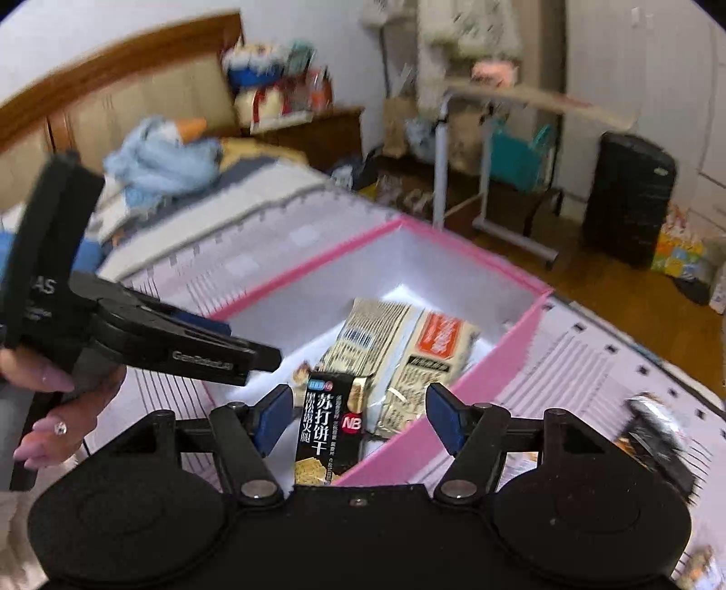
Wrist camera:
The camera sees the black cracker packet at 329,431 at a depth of 26.7 cm.
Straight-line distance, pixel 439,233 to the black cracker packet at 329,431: 24.0 cm.
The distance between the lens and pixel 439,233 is 36.5 cm.
